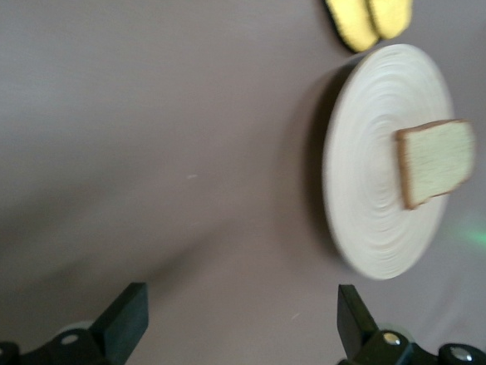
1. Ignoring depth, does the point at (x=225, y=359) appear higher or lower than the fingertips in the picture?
lower
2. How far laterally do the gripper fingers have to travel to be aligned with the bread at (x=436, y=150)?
right: 26.0cm
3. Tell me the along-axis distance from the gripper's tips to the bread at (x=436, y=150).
30.7cm
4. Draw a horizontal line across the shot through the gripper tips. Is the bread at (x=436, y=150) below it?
no
